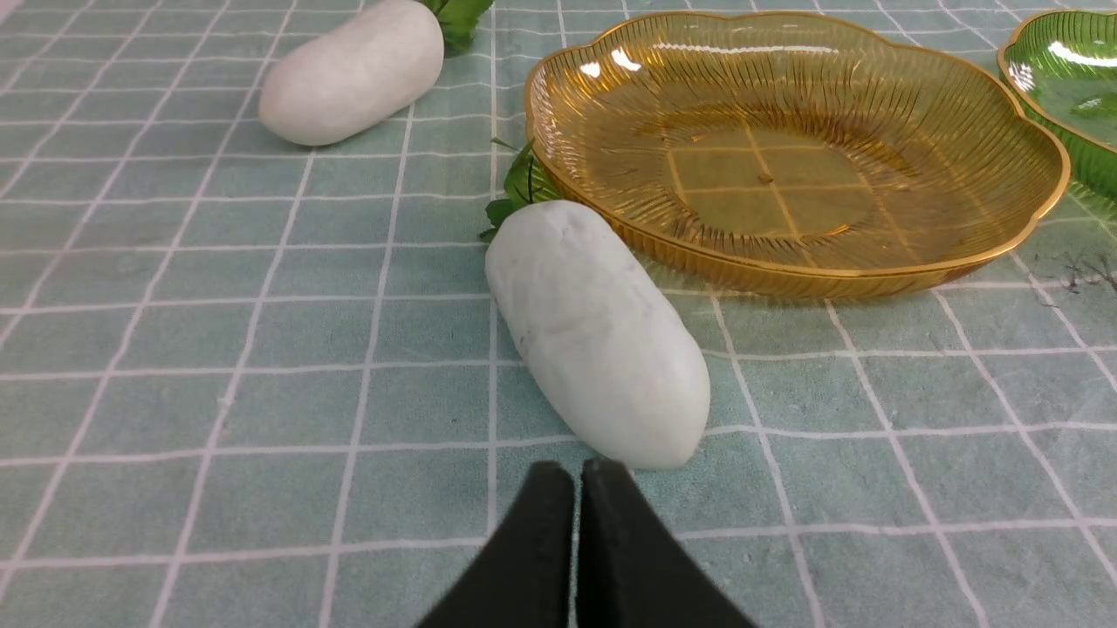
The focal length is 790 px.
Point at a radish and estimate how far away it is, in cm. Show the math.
Pixel: (606, 347)
Edge pixels: (536, 382), (658, 290)
Size in the image = sqrt((658 - 536)^2 + (382 - 290)^2) = 153 px
Real size ≈ 5.1 cm
Depth = focal length * real size / size in the image = 790 * 5.1 / 153 = 26.3 cm
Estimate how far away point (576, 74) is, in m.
0.415
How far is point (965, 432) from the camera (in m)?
0.280
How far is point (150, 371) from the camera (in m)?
0.295
